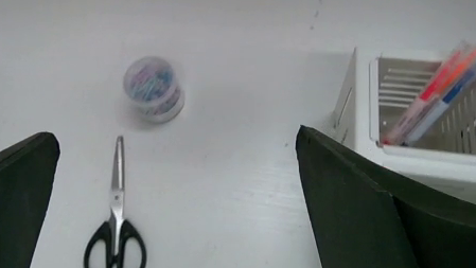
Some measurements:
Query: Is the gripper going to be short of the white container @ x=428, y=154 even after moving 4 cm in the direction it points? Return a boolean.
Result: true
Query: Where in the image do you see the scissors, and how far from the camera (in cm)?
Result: x=115, y=236, 42.6 cm
